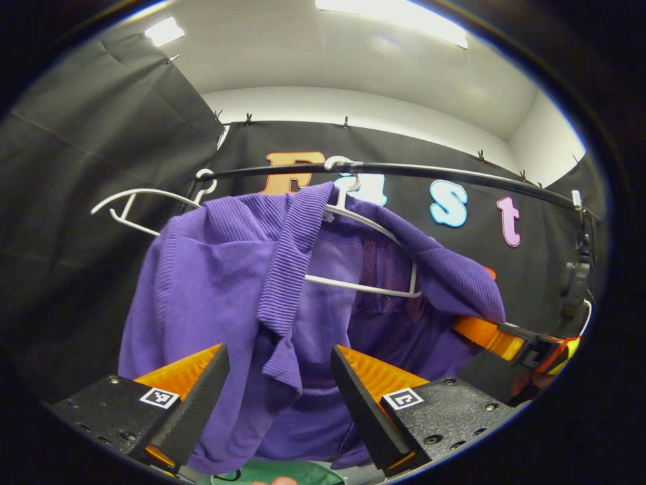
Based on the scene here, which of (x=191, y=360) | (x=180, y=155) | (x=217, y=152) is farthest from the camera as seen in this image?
(x=217, y=152)

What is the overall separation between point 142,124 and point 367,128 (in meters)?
1.055

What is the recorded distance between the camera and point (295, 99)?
184.3 centimetres

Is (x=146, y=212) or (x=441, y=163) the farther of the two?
(x=441, y=163)

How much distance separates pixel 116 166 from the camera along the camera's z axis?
0.428 metres

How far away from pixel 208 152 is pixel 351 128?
77.6cm

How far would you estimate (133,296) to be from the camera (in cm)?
55.1

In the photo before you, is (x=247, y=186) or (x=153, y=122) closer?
(x=153, y=122)

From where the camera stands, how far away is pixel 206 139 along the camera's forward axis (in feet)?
2.969

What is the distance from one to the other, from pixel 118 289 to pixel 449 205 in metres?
1.380

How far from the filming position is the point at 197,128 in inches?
32.05

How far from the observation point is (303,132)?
0.978m

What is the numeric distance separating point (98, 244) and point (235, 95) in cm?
259.6

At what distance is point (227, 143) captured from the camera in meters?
1.000

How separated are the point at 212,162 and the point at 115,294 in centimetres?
88.1

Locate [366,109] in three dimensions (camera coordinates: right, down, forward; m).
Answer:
(0.507, -1.492, 1.747)

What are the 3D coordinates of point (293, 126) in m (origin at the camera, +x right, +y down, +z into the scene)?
(-0.131, -0.711, 0.998)

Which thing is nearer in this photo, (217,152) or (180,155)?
(180,155)

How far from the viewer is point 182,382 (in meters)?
0.071

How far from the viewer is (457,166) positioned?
889mm

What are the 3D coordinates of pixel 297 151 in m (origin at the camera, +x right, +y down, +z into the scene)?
(-0.107, -0.495, 0.940)

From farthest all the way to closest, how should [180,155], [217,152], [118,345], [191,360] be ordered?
1. [217,152]
2. [180,155]
3. [118,345]
4. [191,360]

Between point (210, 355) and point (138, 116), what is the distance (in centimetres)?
93.6
